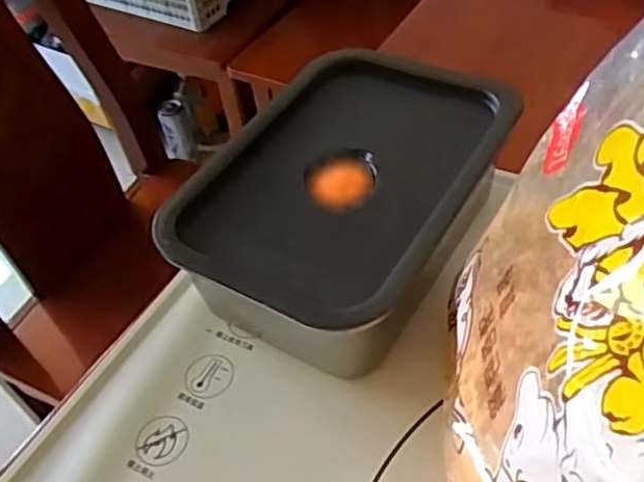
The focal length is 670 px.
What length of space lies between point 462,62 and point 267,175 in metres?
0.258

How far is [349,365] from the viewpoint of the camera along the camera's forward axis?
38.6cm

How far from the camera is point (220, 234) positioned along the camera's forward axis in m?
0.388

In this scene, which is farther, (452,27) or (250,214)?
(452,27)

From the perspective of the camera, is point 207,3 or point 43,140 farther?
point 207,3

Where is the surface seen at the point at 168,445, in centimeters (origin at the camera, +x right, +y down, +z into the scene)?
(-8.7, 11.6, 38.1)

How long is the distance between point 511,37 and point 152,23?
102.5 cm

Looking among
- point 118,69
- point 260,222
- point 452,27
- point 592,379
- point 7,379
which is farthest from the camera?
point 118,69

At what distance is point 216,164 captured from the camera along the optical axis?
421 mm

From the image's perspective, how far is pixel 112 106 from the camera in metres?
0.993

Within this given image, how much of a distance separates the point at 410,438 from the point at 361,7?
121.0 cm

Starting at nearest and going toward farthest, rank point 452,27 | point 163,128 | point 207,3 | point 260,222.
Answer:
point 260,222, point 452,27, point 207,3, point 163,128

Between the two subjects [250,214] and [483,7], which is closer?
[250,214]

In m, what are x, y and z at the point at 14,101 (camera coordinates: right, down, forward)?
(-0.380, -0.173, 0.839)

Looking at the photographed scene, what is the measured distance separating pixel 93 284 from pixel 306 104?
70.1cm

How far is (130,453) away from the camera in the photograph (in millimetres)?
378

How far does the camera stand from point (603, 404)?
161mm

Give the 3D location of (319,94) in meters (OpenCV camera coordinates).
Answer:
(-0.001, -0.101, 0.456)

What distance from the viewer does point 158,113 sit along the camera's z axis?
5.295 ft

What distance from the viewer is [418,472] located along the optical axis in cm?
34.8

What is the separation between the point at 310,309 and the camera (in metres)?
0.340

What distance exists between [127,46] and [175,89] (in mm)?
227

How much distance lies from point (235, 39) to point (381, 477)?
1098mm
